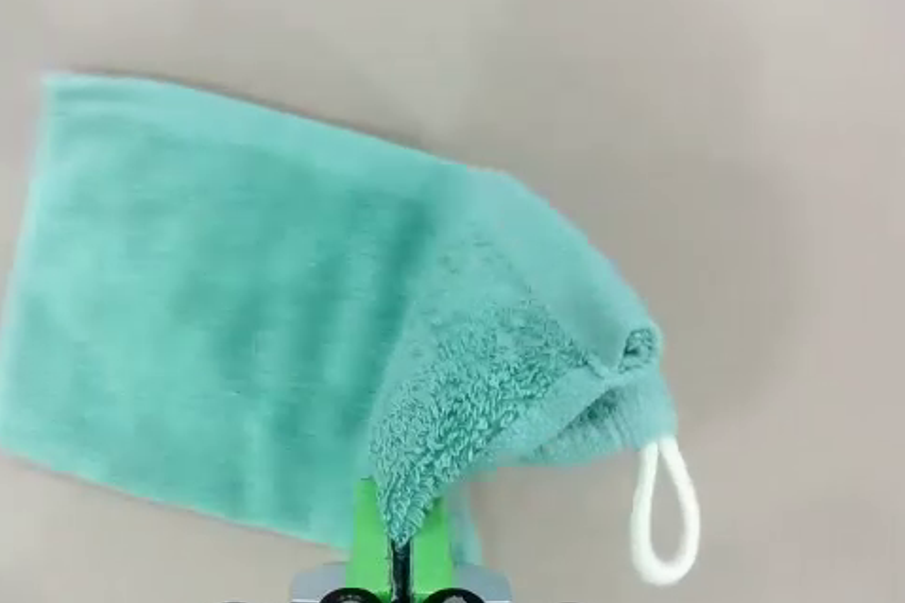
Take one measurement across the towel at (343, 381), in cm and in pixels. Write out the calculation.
True span ≈ 18.0 cm
Edge pixels: (304, 538), (402, 148)
Apparent span = √((402 - 304)² + (538 - 148)²) = 402 px
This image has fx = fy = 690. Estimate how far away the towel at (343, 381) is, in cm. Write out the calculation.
Distance = focal length · true span / apparent span = 690 · 18.0 / 402 = 30.9 cm
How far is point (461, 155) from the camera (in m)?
0.284
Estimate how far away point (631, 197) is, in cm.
29.7
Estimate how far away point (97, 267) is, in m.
0.271
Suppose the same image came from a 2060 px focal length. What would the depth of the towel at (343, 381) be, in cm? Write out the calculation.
Distance = focal length · true span / apparent span = 2060 · 18.0 / 402 = 92.2 cm
